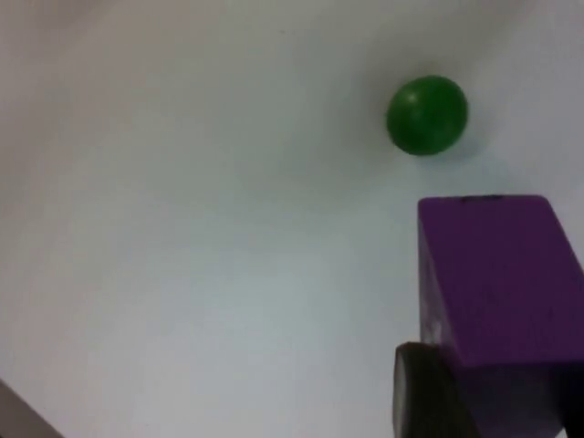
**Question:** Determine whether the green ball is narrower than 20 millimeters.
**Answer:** No

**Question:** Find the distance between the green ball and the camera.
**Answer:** It's about 298 millimeters away.

